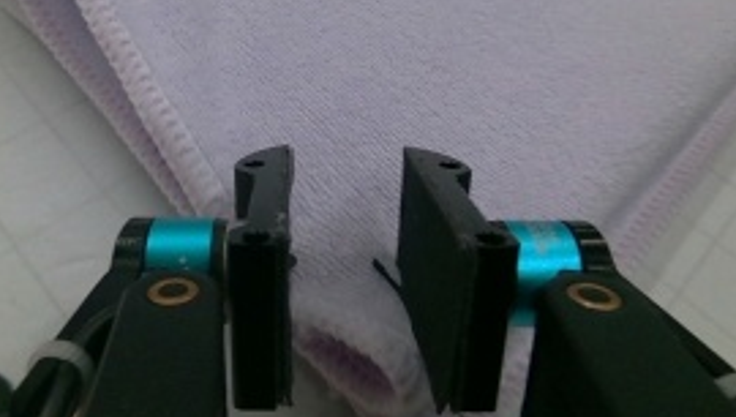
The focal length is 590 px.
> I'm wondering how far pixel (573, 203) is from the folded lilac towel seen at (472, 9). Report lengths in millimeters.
About 71 millimeters
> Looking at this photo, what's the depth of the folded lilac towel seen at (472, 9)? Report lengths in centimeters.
About 18 centimeters
